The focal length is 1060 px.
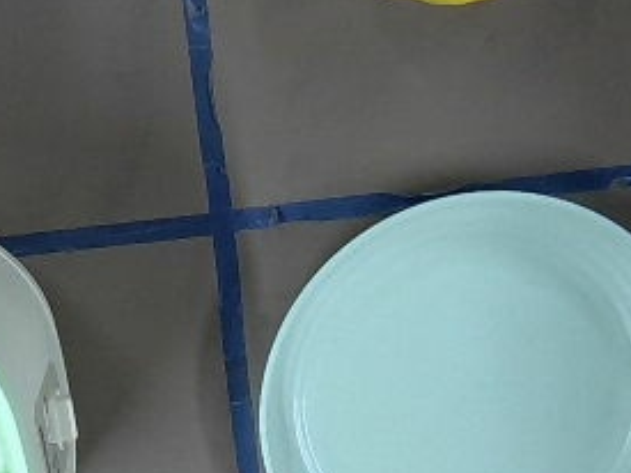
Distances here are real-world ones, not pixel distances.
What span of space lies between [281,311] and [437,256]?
0.074 m

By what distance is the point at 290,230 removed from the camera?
1.565 ft

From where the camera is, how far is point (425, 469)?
0.497m

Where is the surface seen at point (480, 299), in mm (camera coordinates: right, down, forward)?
(74, 29, 485)

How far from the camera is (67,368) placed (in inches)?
18.83

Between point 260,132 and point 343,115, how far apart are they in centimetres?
3.7

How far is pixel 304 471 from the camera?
0.484 m

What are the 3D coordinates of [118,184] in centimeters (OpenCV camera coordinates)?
(-8.7, -2.3, 46.5)

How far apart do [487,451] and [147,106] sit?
223mm

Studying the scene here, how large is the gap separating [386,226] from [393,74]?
0.218ft

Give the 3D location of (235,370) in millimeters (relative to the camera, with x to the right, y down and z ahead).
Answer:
(-37, 62, 487)

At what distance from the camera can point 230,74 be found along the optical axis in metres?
0.461

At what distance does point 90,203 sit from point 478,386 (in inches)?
7.71

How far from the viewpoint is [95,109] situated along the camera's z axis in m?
0.458

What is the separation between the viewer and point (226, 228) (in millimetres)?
474

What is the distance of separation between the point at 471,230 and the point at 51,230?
0.186 meters

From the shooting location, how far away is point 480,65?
1.549ft

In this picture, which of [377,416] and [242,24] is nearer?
[242,24]

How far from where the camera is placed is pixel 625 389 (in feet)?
1.636
